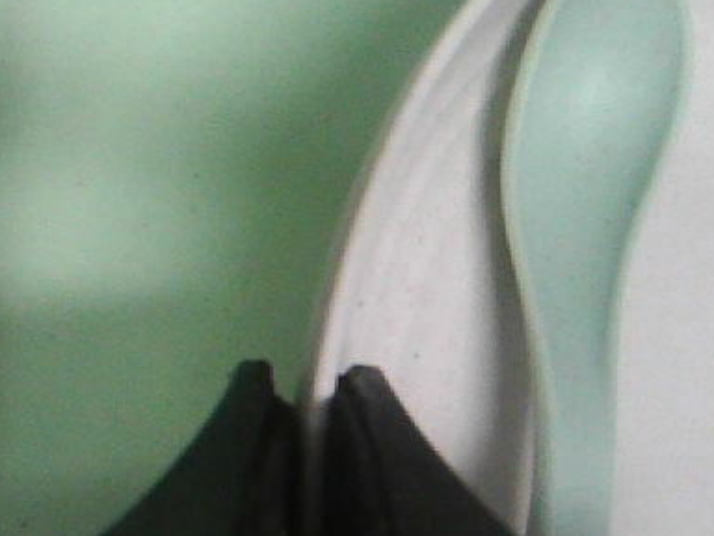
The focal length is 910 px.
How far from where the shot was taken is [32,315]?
15.1cm

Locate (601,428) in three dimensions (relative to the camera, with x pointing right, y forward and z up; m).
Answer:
(0.047, 0.180, -0.031)

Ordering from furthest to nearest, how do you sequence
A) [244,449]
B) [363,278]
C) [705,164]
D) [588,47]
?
[705,164], [588,47], [363,278], [244,449]

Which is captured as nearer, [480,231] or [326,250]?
[480,231]

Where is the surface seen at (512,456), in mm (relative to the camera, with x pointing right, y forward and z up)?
(28, 167, -34)

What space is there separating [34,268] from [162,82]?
43mm

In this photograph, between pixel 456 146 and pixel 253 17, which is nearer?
pixel 456 146

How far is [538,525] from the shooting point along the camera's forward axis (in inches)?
6.64

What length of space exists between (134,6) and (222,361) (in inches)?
2.72

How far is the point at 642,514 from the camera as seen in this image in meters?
0.187

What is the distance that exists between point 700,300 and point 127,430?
122mm

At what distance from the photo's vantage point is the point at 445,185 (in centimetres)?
15.9

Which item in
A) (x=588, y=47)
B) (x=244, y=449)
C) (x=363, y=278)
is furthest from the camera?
(x=588, y=47)

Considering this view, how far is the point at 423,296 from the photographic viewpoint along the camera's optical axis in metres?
0.156

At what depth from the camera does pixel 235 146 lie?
0.584 feet

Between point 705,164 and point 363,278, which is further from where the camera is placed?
point 705,164

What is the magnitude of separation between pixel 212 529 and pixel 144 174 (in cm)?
9.9

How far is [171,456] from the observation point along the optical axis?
0.533 feet

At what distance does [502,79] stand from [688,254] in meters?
0.063

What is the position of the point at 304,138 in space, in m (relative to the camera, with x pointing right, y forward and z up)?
(-0.011, 0.187, 0.027)

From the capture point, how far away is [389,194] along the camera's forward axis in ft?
0.485

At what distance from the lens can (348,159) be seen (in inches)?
7.61

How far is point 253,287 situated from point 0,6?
68 millimetres
